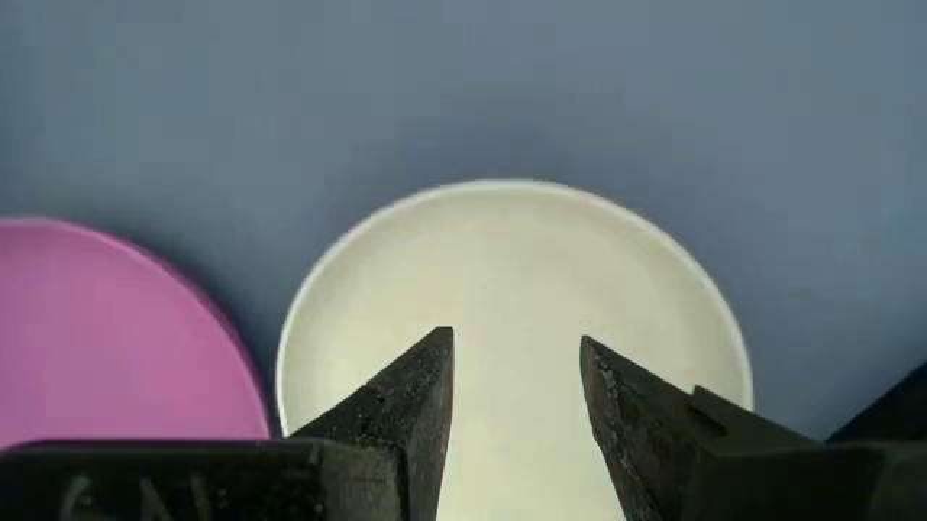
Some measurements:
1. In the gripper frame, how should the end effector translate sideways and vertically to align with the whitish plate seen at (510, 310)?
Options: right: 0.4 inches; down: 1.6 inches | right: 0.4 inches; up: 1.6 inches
right: 0.4 inches; down: 1.6 inches
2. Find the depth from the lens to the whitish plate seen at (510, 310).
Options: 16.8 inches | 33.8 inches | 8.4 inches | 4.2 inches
8.4 inches
